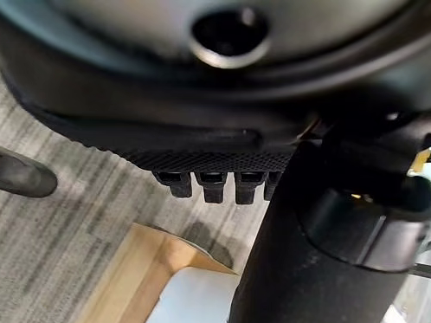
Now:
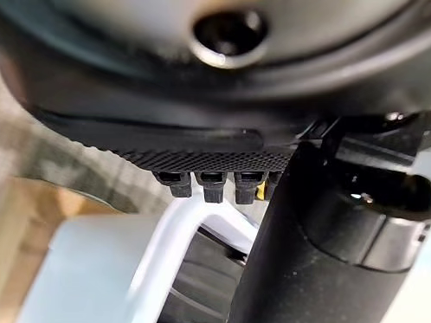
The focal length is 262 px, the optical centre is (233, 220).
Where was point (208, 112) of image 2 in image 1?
on the gripper
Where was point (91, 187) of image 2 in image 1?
[196, 237]
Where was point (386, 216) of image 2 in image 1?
on the gripper
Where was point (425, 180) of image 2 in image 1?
on the gripper
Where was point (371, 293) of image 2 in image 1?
on the gripper
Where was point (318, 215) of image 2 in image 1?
on the gripper
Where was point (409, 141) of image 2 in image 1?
on the gripper
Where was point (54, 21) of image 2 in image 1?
on the gripper
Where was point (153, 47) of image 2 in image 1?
on the gripper
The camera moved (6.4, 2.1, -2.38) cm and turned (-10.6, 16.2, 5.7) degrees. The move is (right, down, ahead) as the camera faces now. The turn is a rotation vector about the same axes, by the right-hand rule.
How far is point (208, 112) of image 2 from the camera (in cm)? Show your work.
Same point in image 1: it moves with the camera, so can't triangulate
Depth by eye ≈ 5.0 cm
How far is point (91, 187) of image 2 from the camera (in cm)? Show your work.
Same point in image 1: (196, 237)
Lens distortion: small
With the camera's turn undone = (196, 237) rotated by (10.6, -16.2, -5.7) degrees = (114, 195)
Parallax in x = 114 - 91 = 23 px
Pixels from centre = 114 - 233 = -119 px
Depth = (focal length × move right - pixels from centre × move ahead) / parallax = (262 × 6.4 - (-119) × (-2.38)) / 23 = (1676.8 - 283.22) / 23 = 1393.58 / 23 = 60.6 cm
